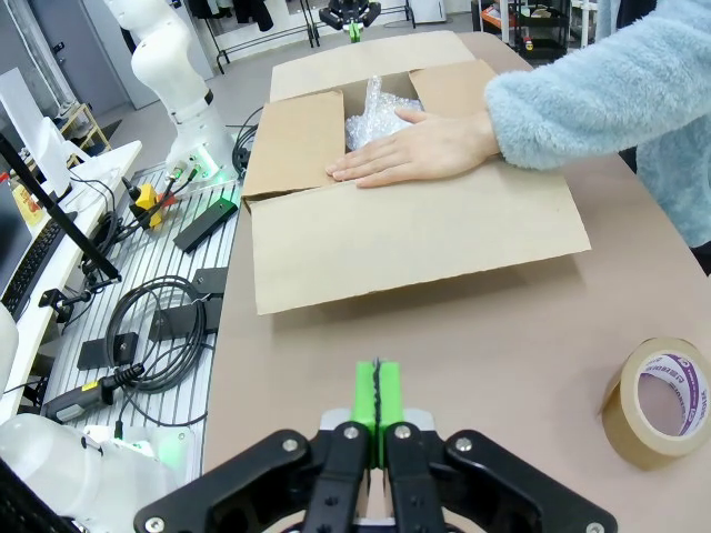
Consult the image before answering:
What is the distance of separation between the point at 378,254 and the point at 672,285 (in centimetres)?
34.4

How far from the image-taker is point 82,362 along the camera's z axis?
24.95 inches

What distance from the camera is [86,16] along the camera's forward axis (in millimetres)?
2971

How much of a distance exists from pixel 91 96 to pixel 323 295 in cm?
523.7

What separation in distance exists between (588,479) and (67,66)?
18.193ft

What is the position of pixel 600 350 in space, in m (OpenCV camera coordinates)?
(0.241, 0.073, 0.336)

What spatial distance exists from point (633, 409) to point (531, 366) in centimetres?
11.2

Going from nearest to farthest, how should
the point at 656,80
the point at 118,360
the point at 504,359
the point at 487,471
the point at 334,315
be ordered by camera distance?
the point at 487,471
the point at 656,80
the point at 504,359
the point at 334,315
the point at 118,360

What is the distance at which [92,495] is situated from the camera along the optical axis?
0.320 m

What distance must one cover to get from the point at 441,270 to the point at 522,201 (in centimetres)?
10.9

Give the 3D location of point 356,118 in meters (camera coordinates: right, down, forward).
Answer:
(-0.001, -0.227, 0.540)

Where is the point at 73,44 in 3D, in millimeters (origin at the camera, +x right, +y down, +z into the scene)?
(-3310, -2709, 3193)

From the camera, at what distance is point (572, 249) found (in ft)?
1.109

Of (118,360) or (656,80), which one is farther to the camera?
(118,360)

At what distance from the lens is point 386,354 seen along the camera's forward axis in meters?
0.388

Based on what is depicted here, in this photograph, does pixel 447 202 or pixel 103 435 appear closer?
pixel 447 202

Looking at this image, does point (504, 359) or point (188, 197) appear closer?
point (504, 359)

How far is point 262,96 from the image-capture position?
9.592ft

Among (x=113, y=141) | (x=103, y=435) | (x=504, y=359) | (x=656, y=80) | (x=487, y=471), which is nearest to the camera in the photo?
(x=487, y=471)

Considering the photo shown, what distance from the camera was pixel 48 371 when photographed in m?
0.673

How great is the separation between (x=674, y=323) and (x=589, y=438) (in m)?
0.168

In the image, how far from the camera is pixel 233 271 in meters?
0.504

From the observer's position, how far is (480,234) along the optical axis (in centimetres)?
35.7
